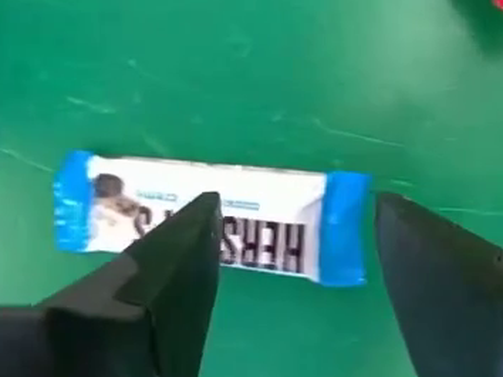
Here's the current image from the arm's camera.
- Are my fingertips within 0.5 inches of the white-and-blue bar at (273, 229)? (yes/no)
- No.
